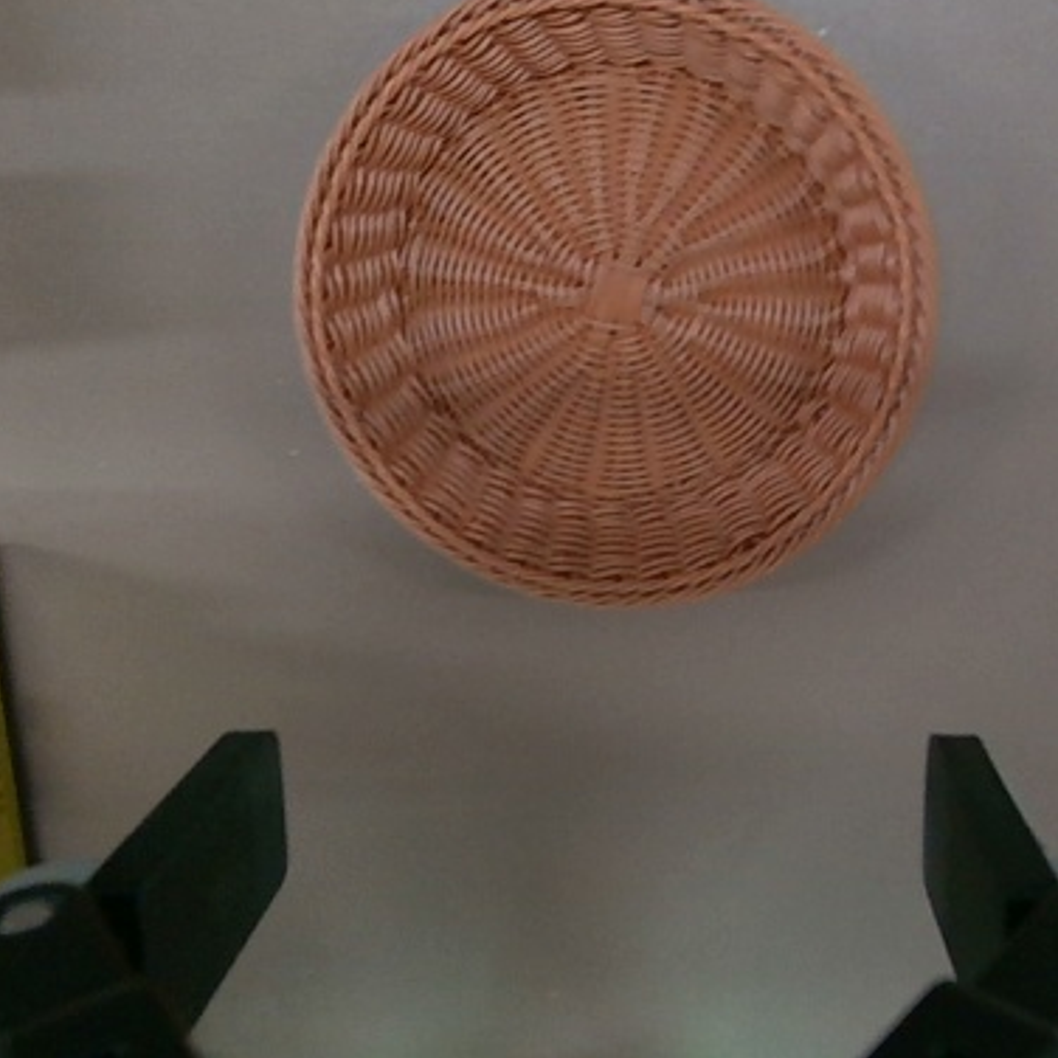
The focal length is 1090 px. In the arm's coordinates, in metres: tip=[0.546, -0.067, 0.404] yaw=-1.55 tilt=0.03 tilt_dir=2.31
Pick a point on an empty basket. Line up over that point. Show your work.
Empty basket: pixel (614, 285)
Spot straight below the gripper: (683, 360)
Error right in the picture ≈ -0.034 m
Error up in the picture ≈ 0.038 m
Picture right, in the arm's axes = (cos(yaw), sin(yaw)) = (cos(-1.55), sin(-1.55)) = (0.021, -1.000)
Picture up, in the arm's axes = (-sin(yaw), cos(yaw)) = (1.000, 0.021)
Move = error right × picture right + error up × picture up = -0.034 × (0.021, -1.000) + 0.038 × (1.000, 0.021) = (0.037, 0.035) m
Goal = tip + move = (0.546, -0.067) + (0.037, 0.035) = (0.583, -0.032) m
Length of the move = √(0.037² + 0.035²) = 0.051 m
Lined up already (within 0.02 m)? 0.051 ≥ 0.02, so no
